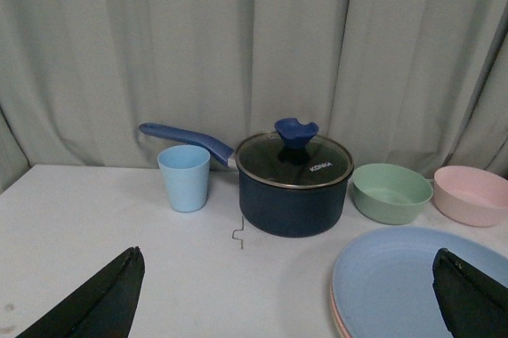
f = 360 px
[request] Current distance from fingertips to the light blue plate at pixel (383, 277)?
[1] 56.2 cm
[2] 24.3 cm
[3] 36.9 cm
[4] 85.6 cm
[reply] 3
